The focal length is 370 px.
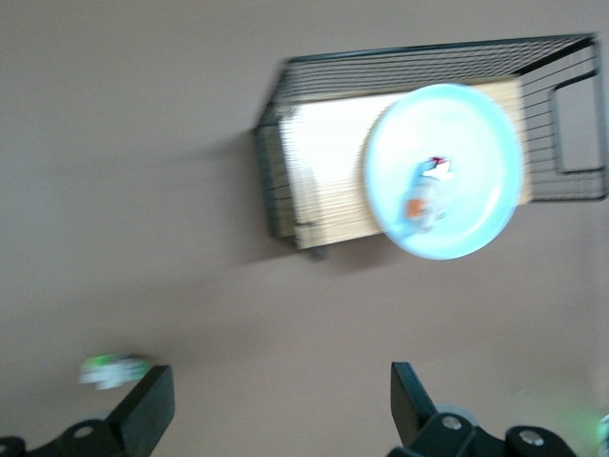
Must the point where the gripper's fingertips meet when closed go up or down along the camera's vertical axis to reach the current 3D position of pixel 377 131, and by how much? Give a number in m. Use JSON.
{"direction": "up", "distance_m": 0.162}

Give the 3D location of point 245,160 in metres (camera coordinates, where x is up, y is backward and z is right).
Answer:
(0.101, -0.517, -0.086)

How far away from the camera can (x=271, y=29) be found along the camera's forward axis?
1.671ft

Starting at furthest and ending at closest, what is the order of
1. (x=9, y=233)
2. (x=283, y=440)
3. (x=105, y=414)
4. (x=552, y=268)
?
(x=552, y=268), (x=283, y=440), (x=105, y=414), (x=9, y=233)

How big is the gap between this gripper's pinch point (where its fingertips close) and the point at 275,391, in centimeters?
43.4

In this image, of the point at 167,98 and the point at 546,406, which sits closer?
the point at 167,98

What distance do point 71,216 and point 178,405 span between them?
29.8cm

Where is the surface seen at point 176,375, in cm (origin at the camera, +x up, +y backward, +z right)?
(-20.3, -52.0, -18.6)

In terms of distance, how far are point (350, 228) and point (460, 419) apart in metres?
0.285

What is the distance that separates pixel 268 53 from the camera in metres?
0.512

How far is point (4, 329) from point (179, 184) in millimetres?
285

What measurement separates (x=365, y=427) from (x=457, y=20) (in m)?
0.670

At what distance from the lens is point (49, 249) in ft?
1.533

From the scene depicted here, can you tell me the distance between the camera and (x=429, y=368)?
62.0cm

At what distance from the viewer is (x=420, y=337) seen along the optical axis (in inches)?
24.02

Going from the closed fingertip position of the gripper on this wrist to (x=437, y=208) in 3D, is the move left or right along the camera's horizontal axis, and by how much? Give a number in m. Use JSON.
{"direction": "right", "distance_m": 0.141}

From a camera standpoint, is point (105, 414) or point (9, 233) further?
point (105, 414)

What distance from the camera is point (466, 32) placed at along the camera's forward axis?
582 millimetres

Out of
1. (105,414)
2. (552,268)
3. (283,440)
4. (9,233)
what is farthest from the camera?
(552,268)

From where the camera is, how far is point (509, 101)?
0.425 m

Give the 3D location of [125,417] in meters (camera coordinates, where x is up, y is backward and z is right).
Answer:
(-0.057, -0.114, -0.057)

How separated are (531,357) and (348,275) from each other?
0.395 m

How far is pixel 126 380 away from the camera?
475 millimetres

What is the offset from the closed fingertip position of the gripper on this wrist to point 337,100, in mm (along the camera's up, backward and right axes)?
(196, -207, 40)

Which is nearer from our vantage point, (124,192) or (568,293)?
(124,192)

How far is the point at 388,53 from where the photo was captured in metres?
0.327
